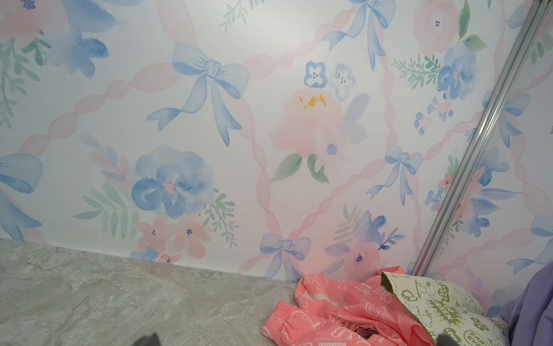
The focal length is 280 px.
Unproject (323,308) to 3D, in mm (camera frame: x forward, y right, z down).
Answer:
(591, 103, 275)

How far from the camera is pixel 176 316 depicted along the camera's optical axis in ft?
1.461

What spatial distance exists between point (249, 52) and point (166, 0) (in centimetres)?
15.7

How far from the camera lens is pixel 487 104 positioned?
0.848m

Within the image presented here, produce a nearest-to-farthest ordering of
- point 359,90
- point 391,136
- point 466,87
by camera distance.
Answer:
point 359,90 → point 391,136 → point 466,87

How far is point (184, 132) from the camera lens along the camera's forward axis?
56.6 centimetres

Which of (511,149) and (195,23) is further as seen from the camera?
(511,149)

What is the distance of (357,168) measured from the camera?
73.9 cm

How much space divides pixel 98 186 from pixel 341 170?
0.527 metres

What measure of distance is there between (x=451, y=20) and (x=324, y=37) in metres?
0.385

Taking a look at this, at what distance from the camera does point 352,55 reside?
66.2 cm

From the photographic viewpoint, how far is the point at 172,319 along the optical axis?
0.434 meters

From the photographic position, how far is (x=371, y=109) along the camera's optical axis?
0.714 m

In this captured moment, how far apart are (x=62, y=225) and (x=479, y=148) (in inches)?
42.43

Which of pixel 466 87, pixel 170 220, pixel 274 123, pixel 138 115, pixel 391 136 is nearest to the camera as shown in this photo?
pixel 138 115

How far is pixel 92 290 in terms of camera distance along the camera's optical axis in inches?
17.08

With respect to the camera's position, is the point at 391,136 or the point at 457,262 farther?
the point at 457,262

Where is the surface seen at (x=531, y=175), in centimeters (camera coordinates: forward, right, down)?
(71.4, 68.9, 0.7)

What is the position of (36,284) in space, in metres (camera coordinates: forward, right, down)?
(0.406, -0.331, 0.146)

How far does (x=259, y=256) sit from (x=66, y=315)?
38.7 cm

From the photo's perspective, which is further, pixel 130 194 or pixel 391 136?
pixel 391 136

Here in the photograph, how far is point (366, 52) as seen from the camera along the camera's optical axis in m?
0.673

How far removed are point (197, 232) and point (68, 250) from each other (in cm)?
21.8
